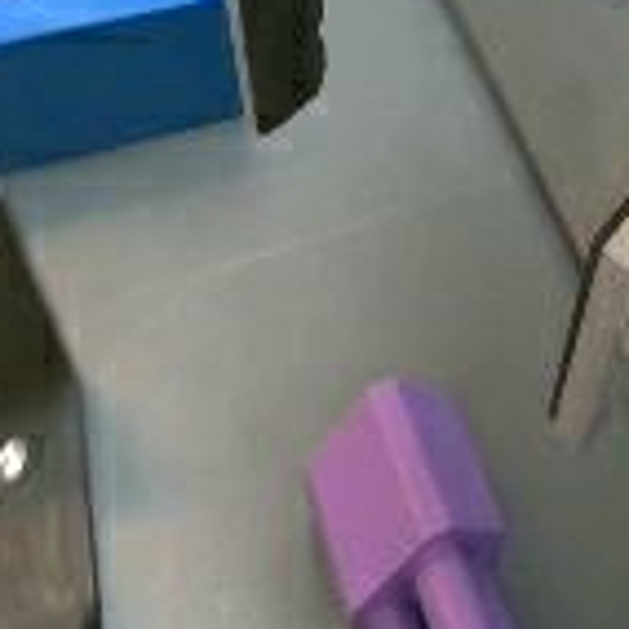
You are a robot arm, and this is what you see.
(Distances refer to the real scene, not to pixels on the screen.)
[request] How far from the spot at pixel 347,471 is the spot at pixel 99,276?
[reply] 5.8 inches.
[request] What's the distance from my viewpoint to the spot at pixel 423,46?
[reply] 14.7 inches.
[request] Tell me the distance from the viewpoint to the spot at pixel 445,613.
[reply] 7.2 inches.
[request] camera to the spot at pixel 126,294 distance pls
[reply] 11.8 inches.
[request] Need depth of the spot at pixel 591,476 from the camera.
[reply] 9.6 inches.
